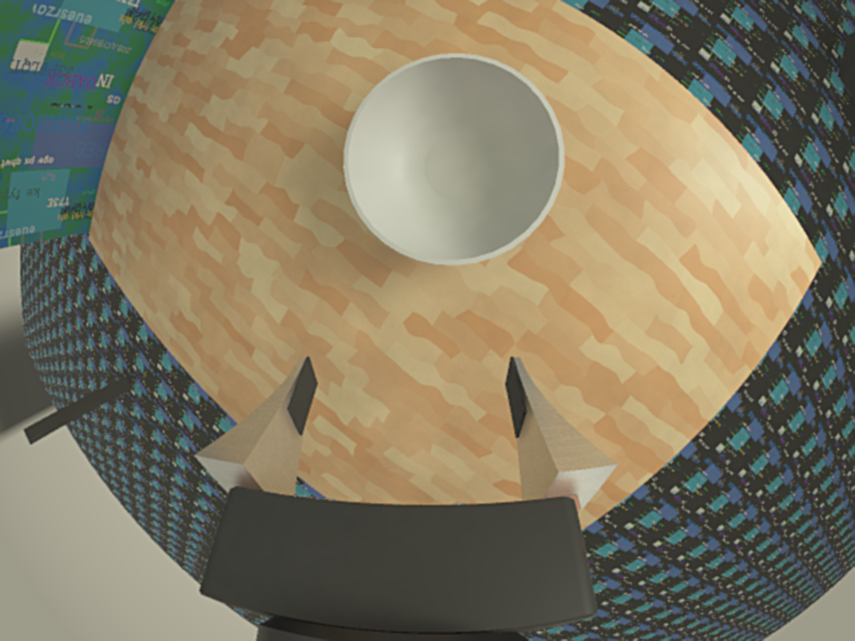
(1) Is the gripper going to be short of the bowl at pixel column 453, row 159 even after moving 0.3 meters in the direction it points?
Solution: Nope.
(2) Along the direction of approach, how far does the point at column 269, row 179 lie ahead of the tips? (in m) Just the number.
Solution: 0.176
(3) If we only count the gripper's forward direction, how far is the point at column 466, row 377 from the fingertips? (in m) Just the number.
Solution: 0.084
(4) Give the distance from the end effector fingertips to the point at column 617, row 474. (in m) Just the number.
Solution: 0.239
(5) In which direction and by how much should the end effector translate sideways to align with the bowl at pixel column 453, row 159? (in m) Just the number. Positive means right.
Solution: 0.024
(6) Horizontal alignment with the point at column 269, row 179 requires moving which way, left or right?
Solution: left
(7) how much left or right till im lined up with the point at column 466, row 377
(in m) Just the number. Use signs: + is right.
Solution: 0.037
